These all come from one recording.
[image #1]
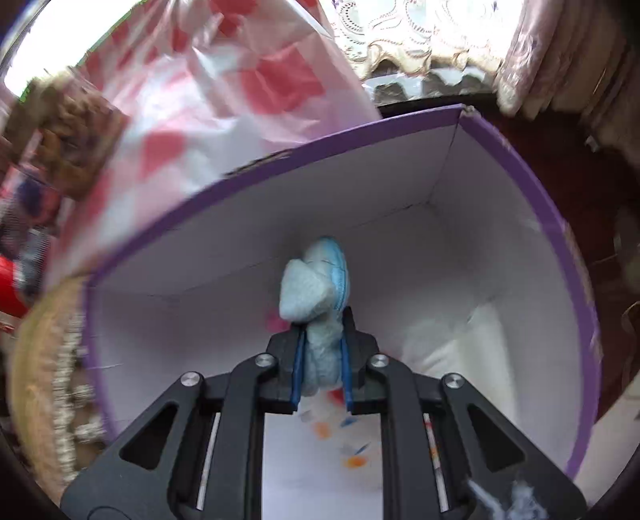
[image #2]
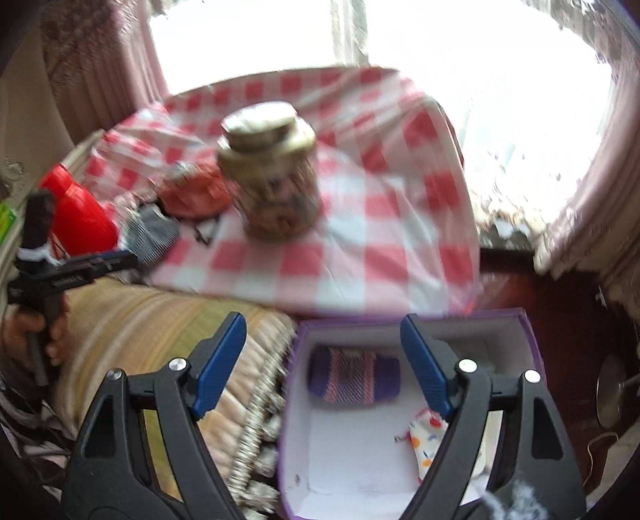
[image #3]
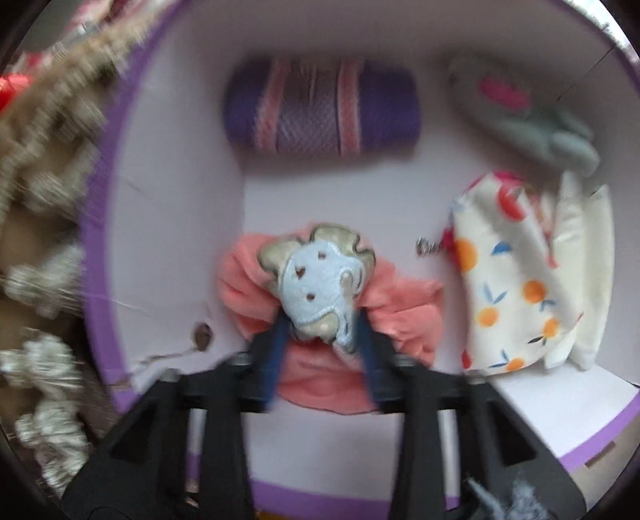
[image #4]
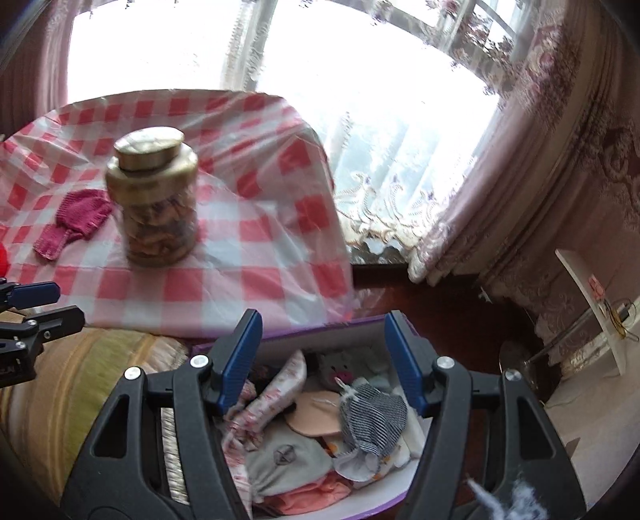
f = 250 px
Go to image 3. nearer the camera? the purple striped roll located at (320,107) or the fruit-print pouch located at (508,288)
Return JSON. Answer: {"result": "fruit-print pouch"}
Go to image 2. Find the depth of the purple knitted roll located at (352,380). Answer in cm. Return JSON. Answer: {"result_cm": 30.3}
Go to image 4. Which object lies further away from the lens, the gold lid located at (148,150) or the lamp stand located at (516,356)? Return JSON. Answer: {"result": "lamp stand"}
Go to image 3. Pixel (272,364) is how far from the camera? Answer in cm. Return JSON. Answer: {"result_cm": 7.9}
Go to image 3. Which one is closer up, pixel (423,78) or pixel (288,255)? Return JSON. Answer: {"result": "pixel (288,255)"}
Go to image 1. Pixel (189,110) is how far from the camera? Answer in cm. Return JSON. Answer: {"result_cm": 13.9}
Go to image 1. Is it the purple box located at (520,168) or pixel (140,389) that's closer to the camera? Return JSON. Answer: {"result": "purple box located at (520,168)"}
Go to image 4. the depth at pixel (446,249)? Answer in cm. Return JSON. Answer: {"result_cm": 106.3}
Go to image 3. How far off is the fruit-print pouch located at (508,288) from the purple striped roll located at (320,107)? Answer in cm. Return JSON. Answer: {"result_cm": 14.8}
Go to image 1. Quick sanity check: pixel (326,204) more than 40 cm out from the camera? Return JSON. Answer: {"result": false}
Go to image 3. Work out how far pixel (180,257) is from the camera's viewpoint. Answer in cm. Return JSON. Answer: {"result_cm": 11.6}
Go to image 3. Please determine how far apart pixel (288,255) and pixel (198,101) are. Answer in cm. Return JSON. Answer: {"result_cm": 10.3}
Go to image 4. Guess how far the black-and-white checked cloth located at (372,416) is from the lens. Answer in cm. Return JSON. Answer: {"result_cm": 26.6}
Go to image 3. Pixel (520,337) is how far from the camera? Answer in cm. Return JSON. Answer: {"result_cm": 10.1}
